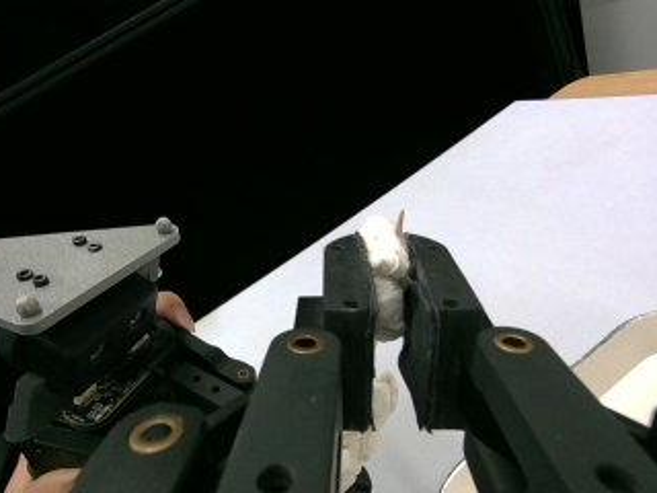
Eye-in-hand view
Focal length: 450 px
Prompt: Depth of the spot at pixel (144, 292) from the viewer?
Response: 6.8 inches, roughly.

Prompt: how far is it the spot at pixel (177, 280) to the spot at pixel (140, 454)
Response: roughly 46.3 inches

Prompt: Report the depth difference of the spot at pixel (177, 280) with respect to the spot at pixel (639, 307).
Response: The spot at pixel (177, 280) sits 37.2 inches further back.

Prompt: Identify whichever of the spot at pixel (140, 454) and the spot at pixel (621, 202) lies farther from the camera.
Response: The spot at pixel (621, 202), it's more distant.

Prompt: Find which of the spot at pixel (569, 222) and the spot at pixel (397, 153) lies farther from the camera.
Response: The spot at pixel (397, 153).

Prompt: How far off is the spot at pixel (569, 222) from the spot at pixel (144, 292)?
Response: It's about 10.9 inches.

